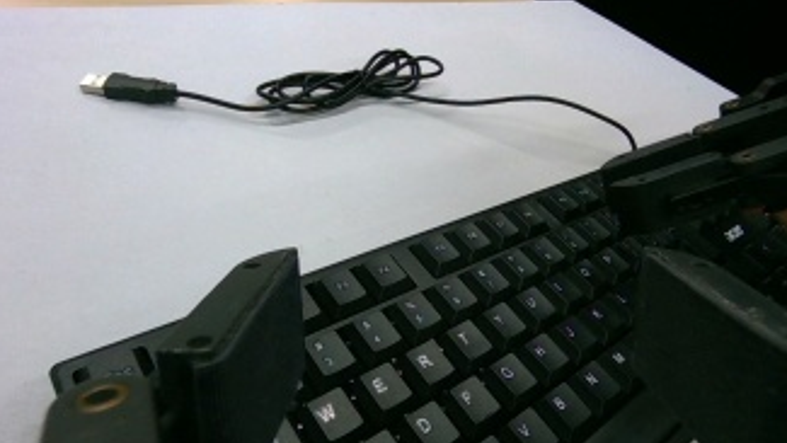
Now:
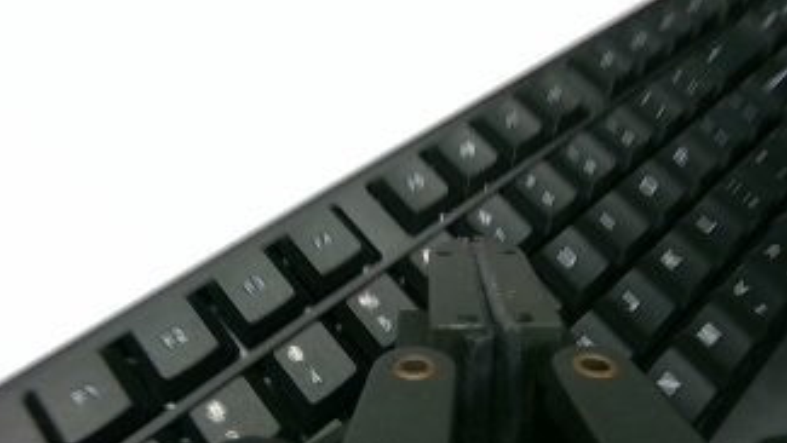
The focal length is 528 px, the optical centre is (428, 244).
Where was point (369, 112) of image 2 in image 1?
[406, 215]
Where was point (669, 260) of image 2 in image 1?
[595, 314]
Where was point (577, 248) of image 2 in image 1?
[537, 298]
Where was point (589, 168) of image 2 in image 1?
[547, 257]
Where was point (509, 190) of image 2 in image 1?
[497, 261]
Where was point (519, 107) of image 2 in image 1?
[505, 218]
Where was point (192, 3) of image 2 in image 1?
[296, 137]
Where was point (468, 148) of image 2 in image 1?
[473, 235]
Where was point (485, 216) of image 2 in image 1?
[482, 273]
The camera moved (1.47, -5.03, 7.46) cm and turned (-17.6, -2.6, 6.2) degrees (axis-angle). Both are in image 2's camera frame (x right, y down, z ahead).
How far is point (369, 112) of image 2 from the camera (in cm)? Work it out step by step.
Match in image 1: (406, 215)
Lens distortion: small
Without the rotation = (406, 215) rotated by (17.6, 2.6, -6.2) degrees = (417, 46)
Parallax in y = 46 − 112 = -66 px
Pixels from centre = 46 − 244 = -198 px
Depth = (focal length × move down − pixels from centre × move ahead) ÷ parallax = (528 × (-5.03) − (-198) × 7.46) ÷ (-66) = (-2655.84 − (-1477.08)) ÷ (-66) = -1178.76 ÷ (-66) = 17.9 cm
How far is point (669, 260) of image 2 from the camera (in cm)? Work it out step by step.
Match in image 1: (595, 314)
Lens distortion: small
Without the rotation = (595, 314) rotated by (17.6, 2.6, -6.2) degrees = (622, 130)
Parallax in y = 130 − 260 = -130 px
Pixels from centre = 130 − 244 = -114 px
Depth = (focal length × move down − pixels from centre × move ahead) ÷ parallax = (528 × (-5.03) − (-114) × 7.46) ÷ (-130) = (-2655.84 − (-850.44)) ÷ (-130) = -1805.4 ÷ (-130) = 13.9 cm
